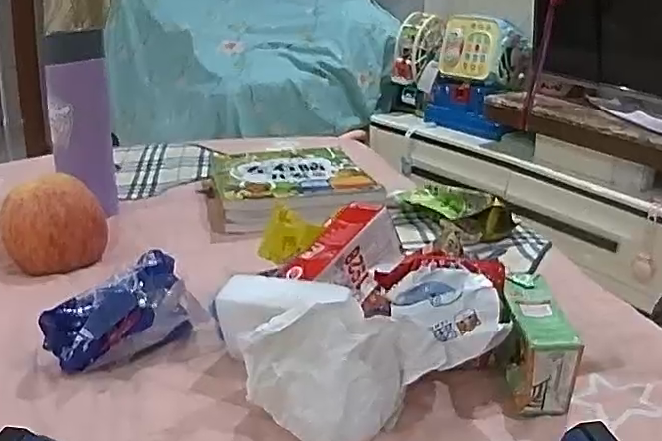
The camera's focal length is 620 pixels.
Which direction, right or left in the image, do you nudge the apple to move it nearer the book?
Right
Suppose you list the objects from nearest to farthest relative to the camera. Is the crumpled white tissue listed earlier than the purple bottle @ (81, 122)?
Yes
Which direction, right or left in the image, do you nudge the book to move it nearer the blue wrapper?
Left
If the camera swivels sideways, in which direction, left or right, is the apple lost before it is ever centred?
Right
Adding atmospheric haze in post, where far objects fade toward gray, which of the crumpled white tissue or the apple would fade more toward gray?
The apple
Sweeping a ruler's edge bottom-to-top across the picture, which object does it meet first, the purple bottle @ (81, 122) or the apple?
The apple
